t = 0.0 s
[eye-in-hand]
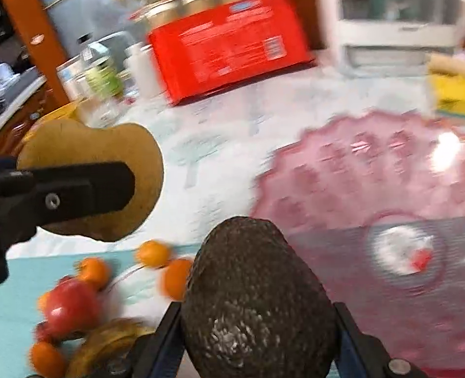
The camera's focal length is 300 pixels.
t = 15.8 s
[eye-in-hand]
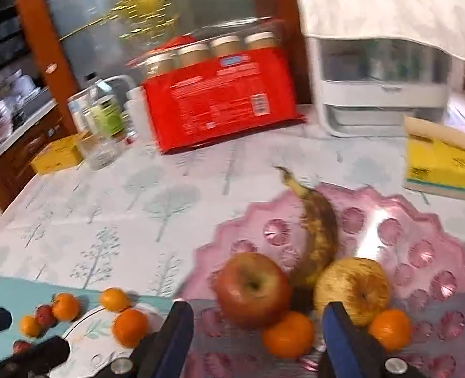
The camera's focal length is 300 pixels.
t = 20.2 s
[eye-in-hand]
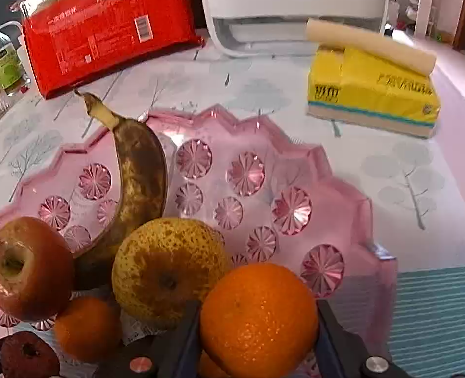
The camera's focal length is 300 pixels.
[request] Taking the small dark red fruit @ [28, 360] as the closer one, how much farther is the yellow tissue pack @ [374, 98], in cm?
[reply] 15.7
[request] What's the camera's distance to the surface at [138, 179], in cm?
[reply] 19.5
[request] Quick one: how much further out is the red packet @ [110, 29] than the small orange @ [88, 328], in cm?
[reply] 25.0
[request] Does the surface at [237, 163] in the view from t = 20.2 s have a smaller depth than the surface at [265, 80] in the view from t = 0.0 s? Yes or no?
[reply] Yes.
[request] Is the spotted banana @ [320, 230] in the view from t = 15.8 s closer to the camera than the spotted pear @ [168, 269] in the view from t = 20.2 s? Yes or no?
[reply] No.
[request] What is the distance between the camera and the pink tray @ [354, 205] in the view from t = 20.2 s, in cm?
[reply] 14.6
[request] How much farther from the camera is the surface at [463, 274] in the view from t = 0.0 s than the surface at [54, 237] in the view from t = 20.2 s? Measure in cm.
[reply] 4.6
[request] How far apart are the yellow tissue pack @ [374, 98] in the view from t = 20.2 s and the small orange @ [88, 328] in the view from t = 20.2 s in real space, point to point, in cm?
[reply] 29.8
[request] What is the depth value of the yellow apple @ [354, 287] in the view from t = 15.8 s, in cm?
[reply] 22.5
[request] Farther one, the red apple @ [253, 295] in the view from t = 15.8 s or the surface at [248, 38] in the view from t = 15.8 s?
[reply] surface at [248, 38] in the view from t = 15.8 s
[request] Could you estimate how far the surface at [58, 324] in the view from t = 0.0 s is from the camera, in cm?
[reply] 23.1
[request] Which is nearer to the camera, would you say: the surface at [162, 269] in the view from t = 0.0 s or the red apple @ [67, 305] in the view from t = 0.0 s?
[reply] red apple @ [67, 305] in the view from t = 0.0 s
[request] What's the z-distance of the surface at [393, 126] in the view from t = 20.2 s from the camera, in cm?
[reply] 26.7
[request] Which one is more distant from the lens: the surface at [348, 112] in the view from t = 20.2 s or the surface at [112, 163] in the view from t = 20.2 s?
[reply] surface at [348, 112] in the view from t = 20.2 s
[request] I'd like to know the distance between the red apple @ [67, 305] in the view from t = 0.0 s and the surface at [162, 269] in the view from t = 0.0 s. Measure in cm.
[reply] 11.1
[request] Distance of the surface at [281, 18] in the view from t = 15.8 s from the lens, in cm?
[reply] 56.7
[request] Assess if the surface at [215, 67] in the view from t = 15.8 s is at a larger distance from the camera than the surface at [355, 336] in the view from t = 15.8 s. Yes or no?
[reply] Yes.
